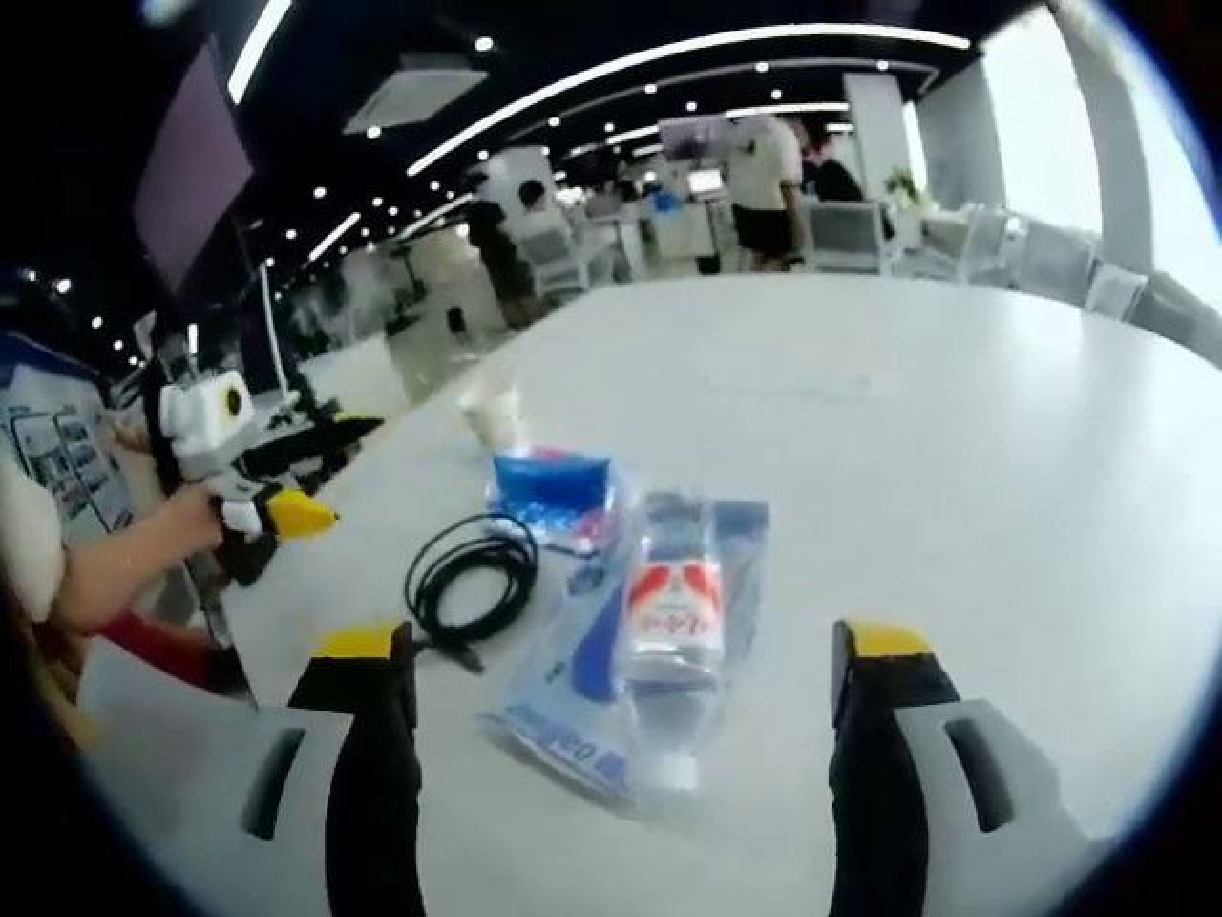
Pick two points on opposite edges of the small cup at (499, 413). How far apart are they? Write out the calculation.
Physical size: about 5.7 cm
Edge pixels: (466, 419), (519, 410)
Size in the image = sqrt((519 - 466)^2 + (419 - 410)^2) = 54 px
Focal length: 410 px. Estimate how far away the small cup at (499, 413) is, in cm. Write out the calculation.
Distance = focal length * physical size / size in the image = 410 * 5.7 / 54 = 43.3 cm
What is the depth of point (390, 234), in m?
4.190
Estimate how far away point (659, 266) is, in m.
4.310
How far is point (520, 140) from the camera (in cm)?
408.7
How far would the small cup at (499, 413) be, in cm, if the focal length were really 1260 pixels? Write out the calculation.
Distance = focal length * physical size / size in the image = 1260 * 5.7 / 54 = 133.0 cm
